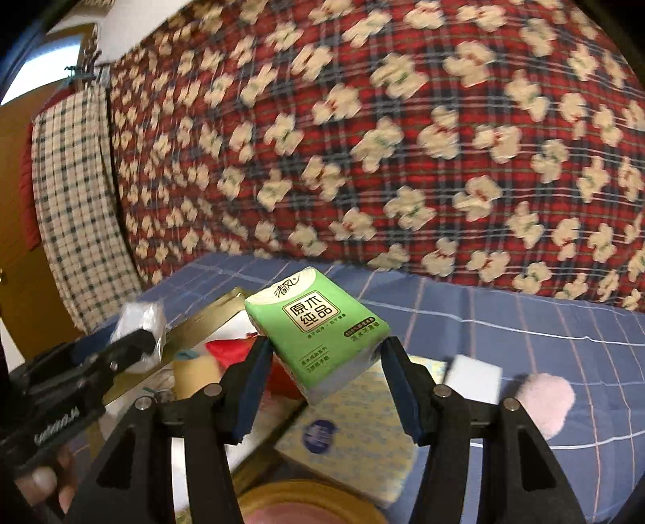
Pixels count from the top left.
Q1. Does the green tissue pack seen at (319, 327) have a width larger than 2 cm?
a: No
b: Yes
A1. b

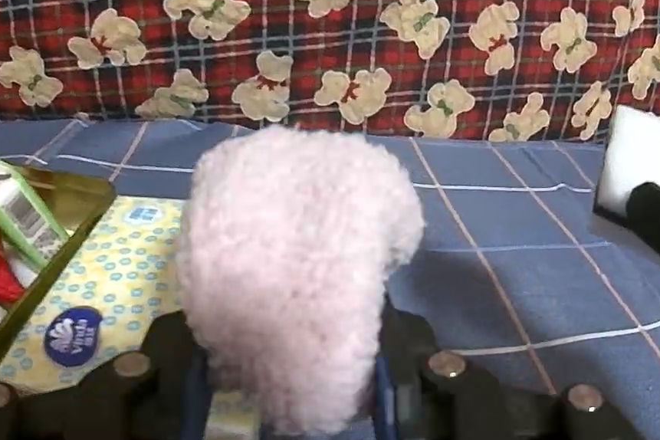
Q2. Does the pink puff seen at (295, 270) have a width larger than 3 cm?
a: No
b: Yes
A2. b

